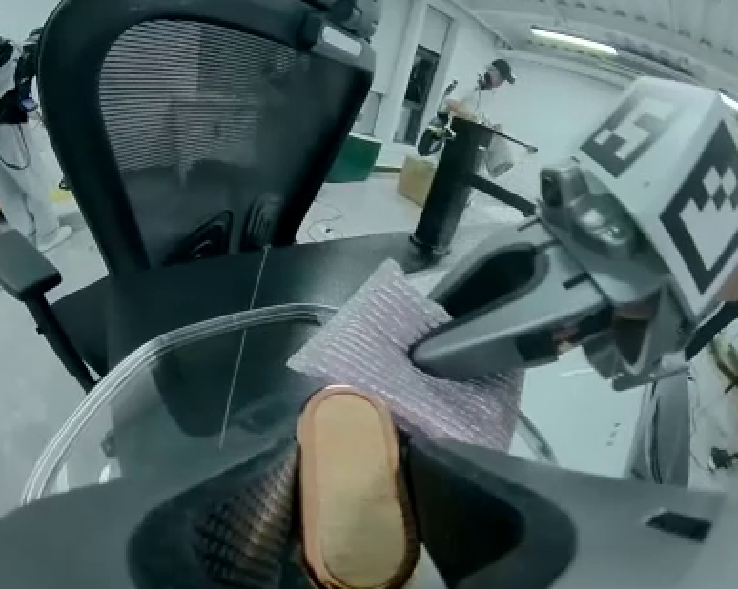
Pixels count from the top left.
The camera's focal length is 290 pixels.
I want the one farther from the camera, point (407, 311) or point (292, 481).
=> point (407, 311)
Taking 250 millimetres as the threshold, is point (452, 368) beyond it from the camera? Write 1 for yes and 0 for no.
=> 0
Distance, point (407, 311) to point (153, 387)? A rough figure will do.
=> 166 millimetres
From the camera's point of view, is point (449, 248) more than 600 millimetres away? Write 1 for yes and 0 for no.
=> 0
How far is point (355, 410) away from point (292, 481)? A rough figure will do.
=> 37 millimetres
